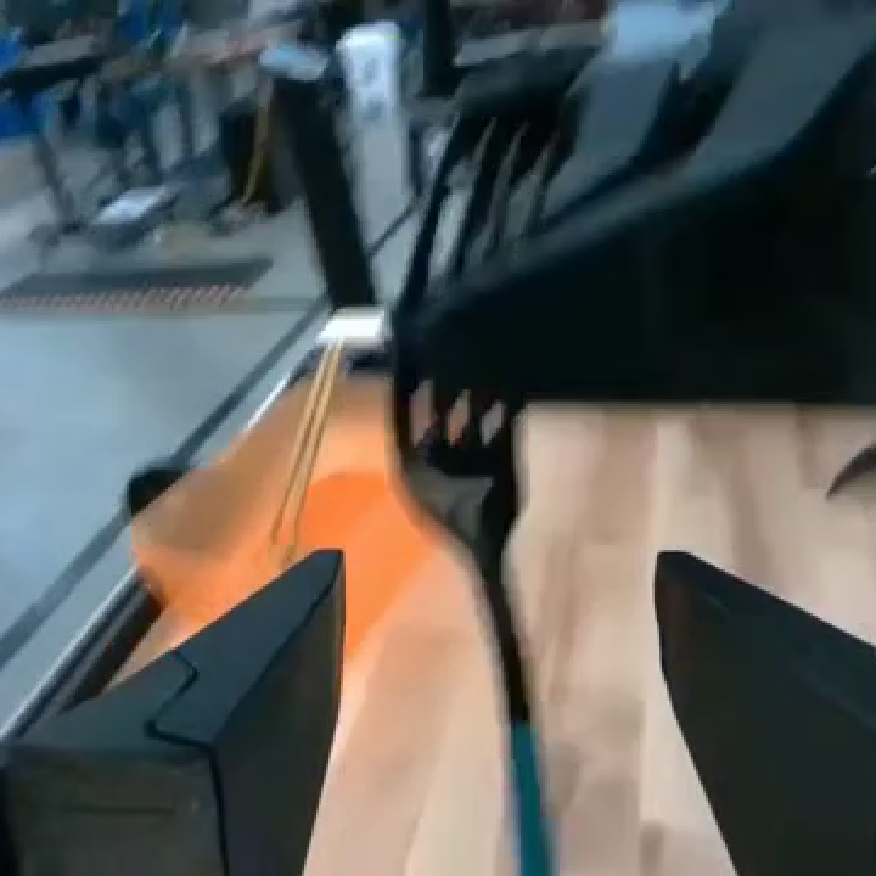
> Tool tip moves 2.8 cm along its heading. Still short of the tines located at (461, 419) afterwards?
No
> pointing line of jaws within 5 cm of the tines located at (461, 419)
Yes
